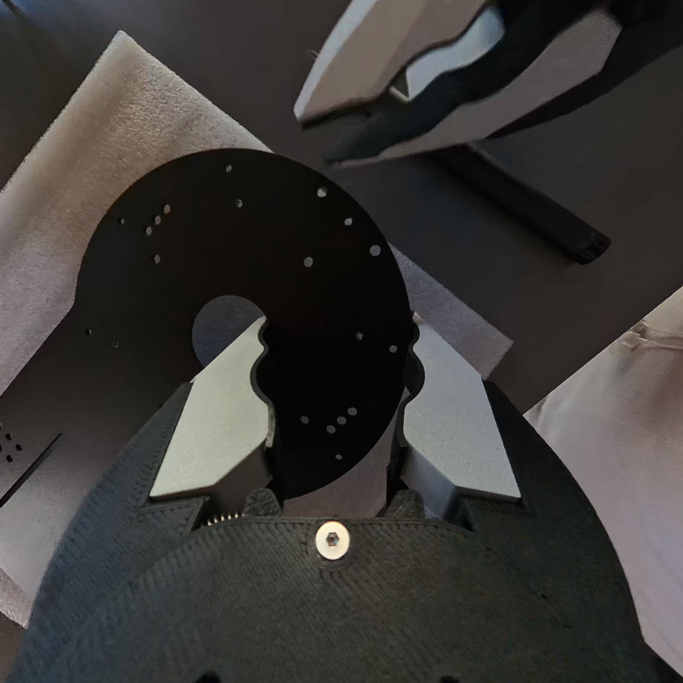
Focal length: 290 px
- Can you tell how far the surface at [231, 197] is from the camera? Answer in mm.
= 119
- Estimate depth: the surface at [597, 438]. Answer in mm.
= 190
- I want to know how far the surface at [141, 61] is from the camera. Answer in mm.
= 162
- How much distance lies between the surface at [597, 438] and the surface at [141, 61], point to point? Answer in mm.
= 361
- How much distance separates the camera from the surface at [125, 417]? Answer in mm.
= 144
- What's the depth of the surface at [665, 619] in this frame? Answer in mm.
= 155
